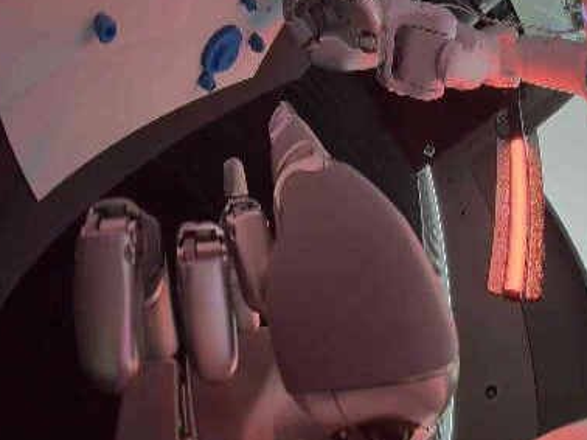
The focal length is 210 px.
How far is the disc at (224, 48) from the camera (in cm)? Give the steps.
True size: about 5.8 cm
Edges: (204, 68), (240, 33)
Size in the image = sqrt((240 - 204)^2 + (68 - 33)^2) = 50 px
Depth = focal length * true size / size in the image = 210 * 5.8 / 50 = 24.4 cm
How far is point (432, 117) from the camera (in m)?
2.14
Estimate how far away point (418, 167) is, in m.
2.35
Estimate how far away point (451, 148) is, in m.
2.15
